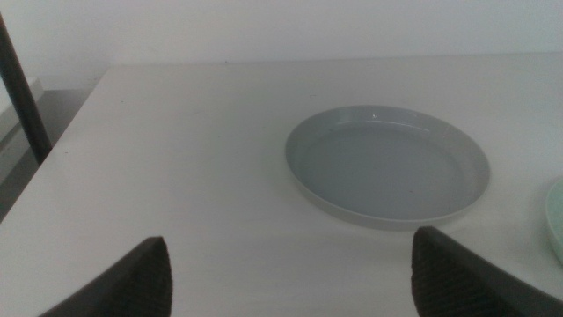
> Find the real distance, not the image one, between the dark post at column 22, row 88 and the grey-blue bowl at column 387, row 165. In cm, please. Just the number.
35
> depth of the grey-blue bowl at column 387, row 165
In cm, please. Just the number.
38
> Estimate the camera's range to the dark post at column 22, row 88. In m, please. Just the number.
0.38
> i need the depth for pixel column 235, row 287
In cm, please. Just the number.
27
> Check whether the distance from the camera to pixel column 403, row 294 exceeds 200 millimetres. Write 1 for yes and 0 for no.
1
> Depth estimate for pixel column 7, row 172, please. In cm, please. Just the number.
50
